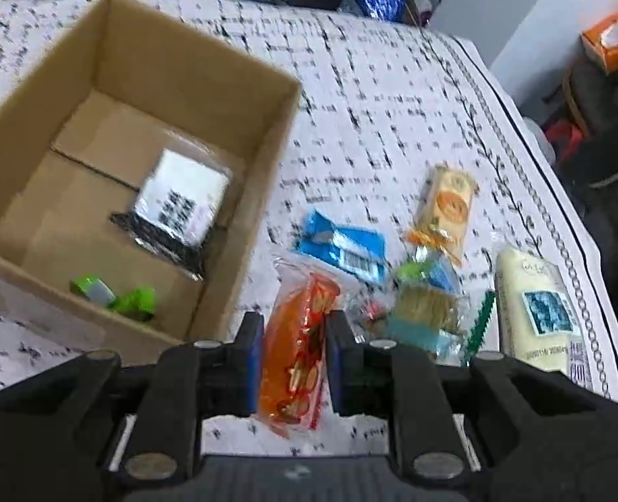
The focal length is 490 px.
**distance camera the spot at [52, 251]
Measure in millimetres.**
269 mm

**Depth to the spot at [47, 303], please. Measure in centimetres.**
19.2 cm

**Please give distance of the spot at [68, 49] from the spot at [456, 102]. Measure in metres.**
0.386 m

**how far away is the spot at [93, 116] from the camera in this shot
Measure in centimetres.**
32.1 cm

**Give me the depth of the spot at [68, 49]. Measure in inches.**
9.9 in

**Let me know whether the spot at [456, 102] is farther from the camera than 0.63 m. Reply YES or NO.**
NO

